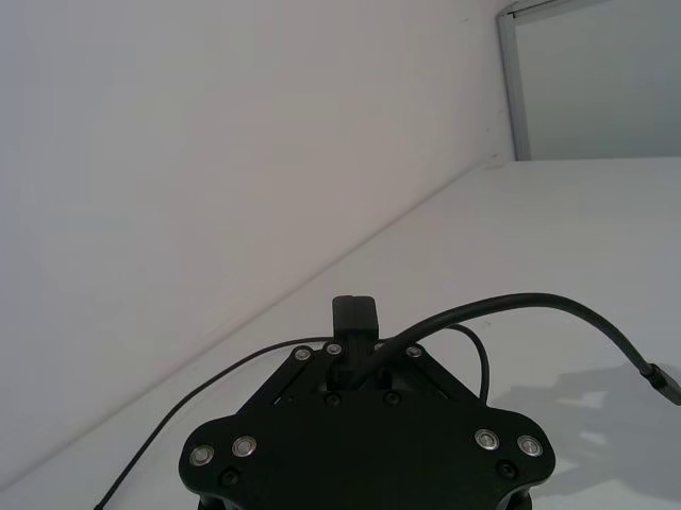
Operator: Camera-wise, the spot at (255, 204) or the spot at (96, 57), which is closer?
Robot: spot at (96, 57)
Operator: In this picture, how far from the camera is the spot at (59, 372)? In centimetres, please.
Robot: 37.4
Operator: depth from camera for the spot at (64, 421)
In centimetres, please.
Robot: 38.2
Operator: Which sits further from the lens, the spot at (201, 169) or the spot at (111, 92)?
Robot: spot at (201, 169)
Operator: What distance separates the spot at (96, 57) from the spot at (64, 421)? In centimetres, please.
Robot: 32.7
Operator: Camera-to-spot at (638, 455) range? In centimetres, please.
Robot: 24.5
